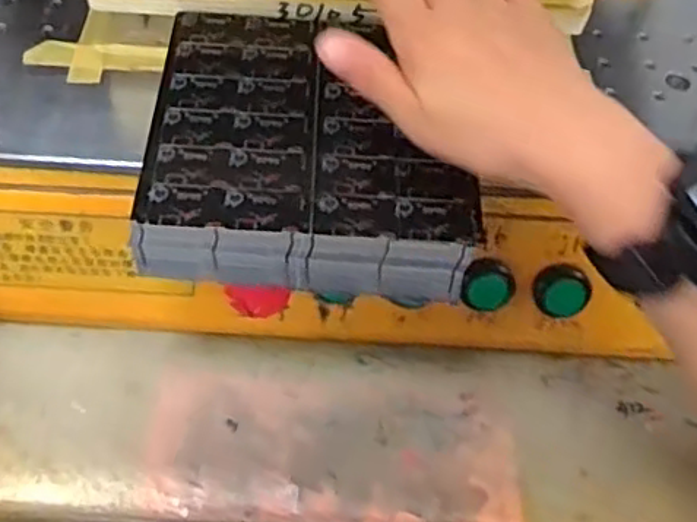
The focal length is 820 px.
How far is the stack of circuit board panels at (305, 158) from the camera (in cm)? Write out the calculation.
Endpoints: (133, 196), (480, 194)
Physical size ≈ 19.0 cm
Apparent size = √((480 − 133)² + (196 − 194)²) = 347 px
Distance = focal length × physical size ÷ apparent size = 820 × 19.0 ÷ 347 = 44.9 cm
